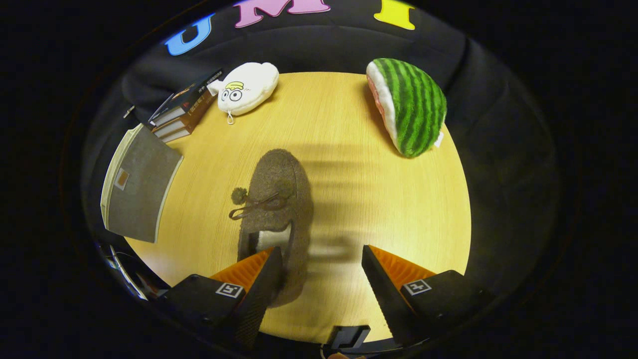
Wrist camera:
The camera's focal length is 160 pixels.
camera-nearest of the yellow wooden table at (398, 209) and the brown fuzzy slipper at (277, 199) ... the brown fuzzy slipper
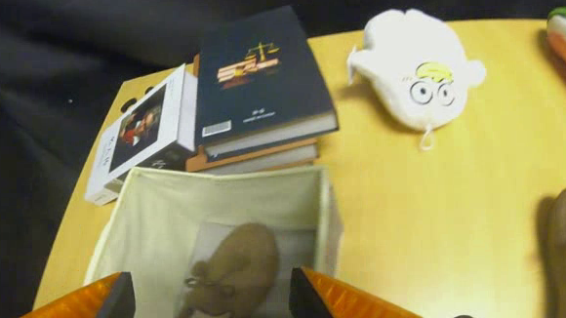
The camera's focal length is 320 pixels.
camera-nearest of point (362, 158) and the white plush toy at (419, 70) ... the white plush toy at (419, 70)
